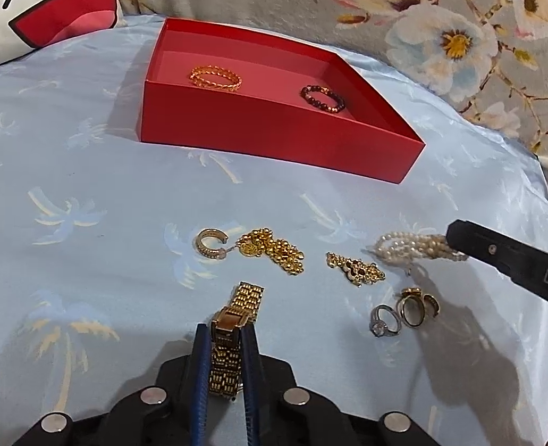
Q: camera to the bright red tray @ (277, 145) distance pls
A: approx. 247 mm
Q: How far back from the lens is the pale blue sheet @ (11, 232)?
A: approx. 129 mm
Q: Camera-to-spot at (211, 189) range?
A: approx. 204 mm
